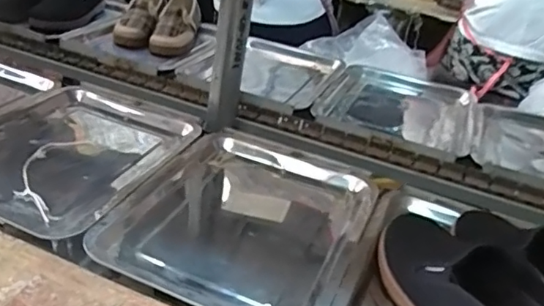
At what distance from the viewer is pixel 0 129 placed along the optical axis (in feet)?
2.504

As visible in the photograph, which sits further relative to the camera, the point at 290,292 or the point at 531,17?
the point at 531,17

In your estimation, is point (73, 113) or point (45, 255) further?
point (73, 113)

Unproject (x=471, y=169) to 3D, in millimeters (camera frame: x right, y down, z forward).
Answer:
(314, 31, 931)

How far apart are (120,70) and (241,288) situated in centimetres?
64.8

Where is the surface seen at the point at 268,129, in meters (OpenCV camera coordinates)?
(-0.011, -0.039, 0.992)

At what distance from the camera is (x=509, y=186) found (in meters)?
0.918

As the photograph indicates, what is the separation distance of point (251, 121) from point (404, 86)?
1.502ft

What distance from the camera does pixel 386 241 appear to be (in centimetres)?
66.3

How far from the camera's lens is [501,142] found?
1130 millimetres

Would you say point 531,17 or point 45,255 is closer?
point 45,255

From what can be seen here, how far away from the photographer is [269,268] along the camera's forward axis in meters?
0.610

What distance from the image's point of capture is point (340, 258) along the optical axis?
63.0 centimetres

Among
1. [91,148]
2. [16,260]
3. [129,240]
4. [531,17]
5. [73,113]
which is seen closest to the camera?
[16,260]

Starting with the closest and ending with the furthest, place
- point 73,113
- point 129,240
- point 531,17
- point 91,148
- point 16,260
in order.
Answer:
point 16,260, point 129,240, point 91,148, point 73,113, point 531,17

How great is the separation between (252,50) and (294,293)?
2.886 ft

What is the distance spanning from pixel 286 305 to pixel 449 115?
80.9 cm

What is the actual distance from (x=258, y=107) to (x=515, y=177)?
17.10 inches

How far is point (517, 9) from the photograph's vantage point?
1.645m

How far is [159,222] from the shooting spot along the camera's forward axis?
64.3 centimetres

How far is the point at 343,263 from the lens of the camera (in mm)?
624

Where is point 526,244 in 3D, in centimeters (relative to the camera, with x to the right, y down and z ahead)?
(25.6, 9.7, 59.2)

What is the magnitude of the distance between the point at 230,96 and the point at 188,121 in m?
0.103
